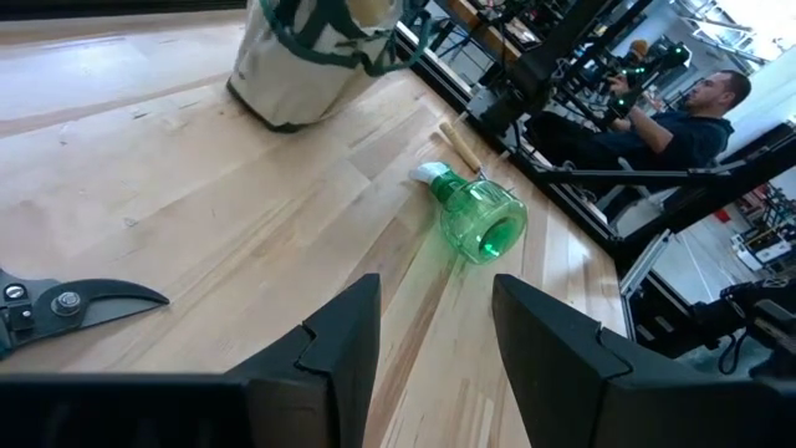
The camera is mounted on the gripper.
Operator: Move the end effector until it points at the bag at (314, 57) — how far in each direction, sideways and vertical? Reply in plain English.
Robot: Move the gripper 0.088 m to the left and 0.075 m up.
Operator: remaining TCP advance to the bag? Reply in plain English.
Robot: Around 0.288 m forward.
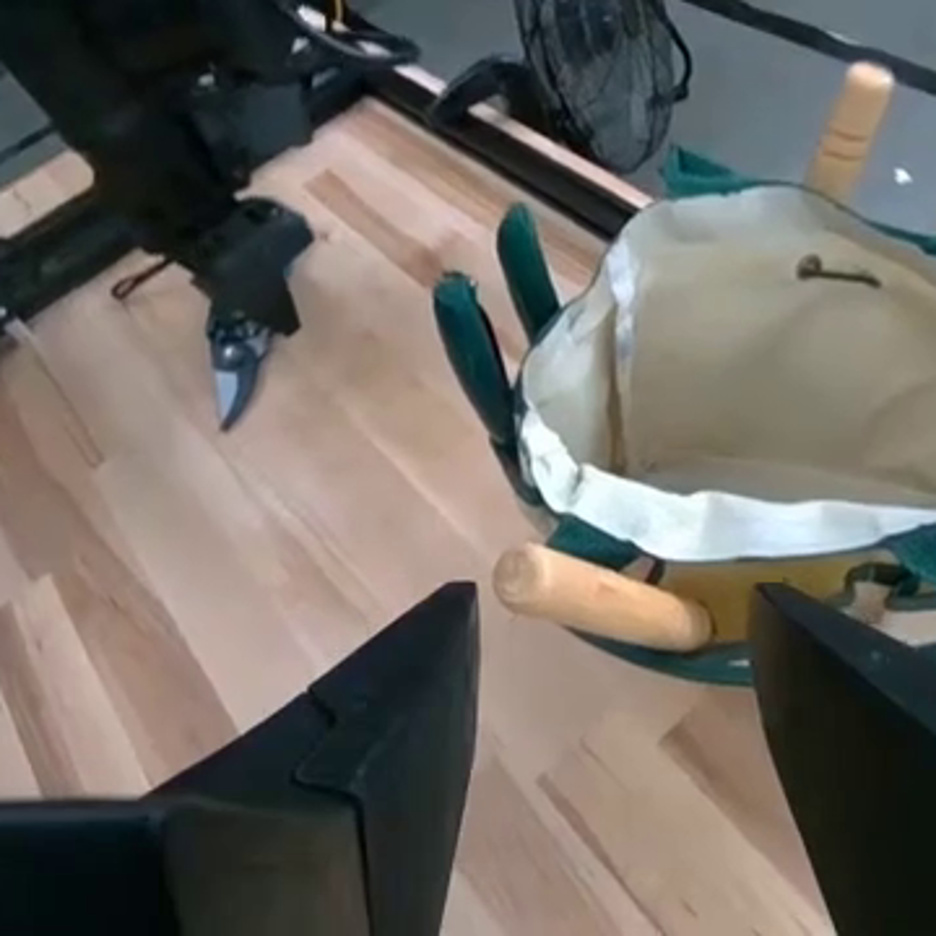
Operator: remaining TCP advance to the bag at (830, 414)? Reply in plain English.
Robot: Around 0.243 m forward.
